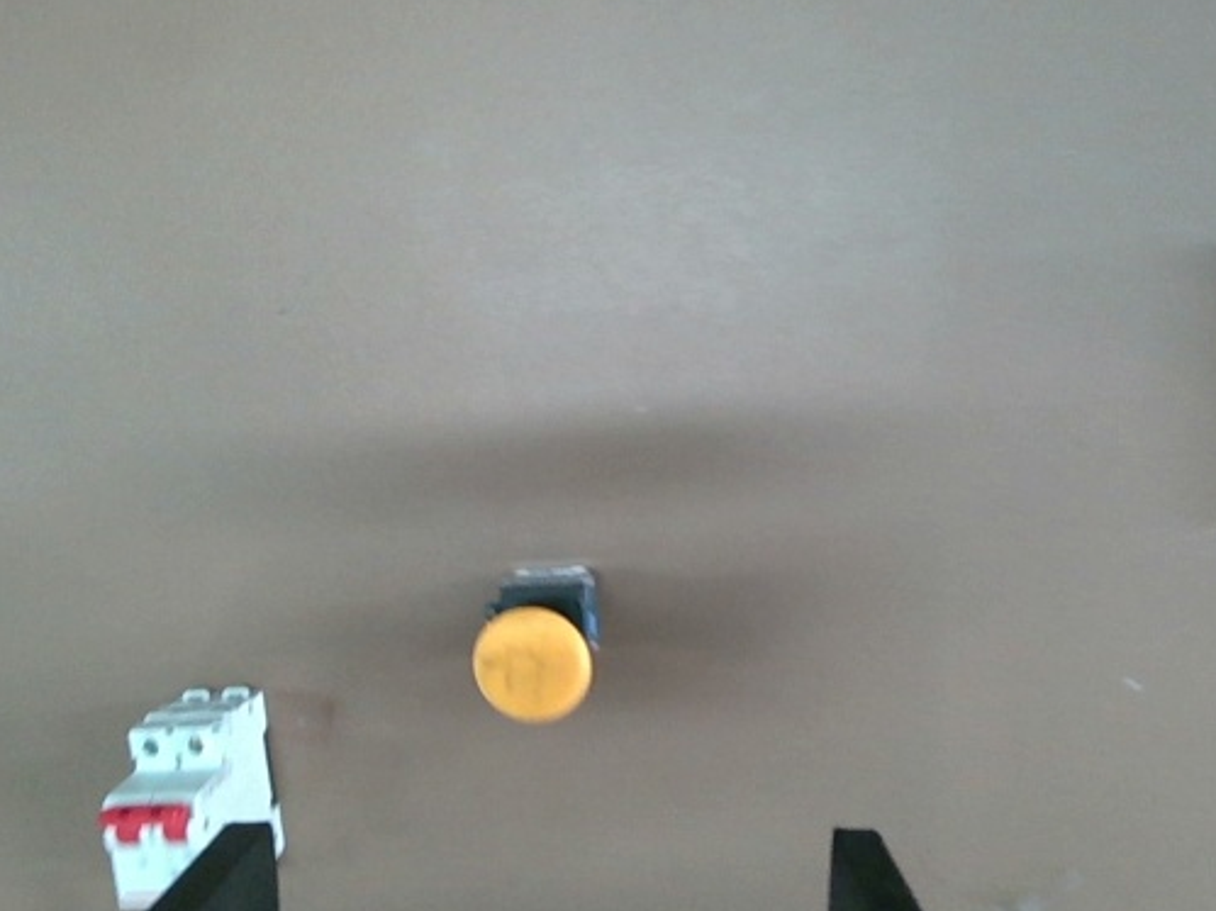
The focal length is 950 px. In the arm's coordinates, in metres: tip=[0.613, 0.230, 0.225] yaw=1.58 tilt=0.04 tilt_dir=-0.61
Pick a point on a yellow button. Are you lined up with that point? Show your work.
Yellow button: at (530, 654)
Going straight down, the gripper lands at: (607, 572)
Offset right in the image ≈ -0.023 m
Offset up in the image ≈ -0.010 m
Image right, in the arm's axes = (cos(yaw), sin(yaw)) = (cos(1.58), sin(1.58)) = (-0.009, 1.000)
Image up, in the arm's axes = (-sin(yaw), cos(yaw)) = (-1.000, -0.009)
Move = offset right × image right + offset up × image up = -0.023 × (-0.009, 1.000) + (-0.010) × (-1.000, -0.009) = (0.010, -0.023) m
Target = tip + move = (0.613, 0.230) + (0.010, -0.023) = (0.623, 0.207) m
Length of the move = √(0.010² + (-0.023)²) = 0.025 m
Lined up (within 0.02 m)? 0.025 ≥ 0.02, so no
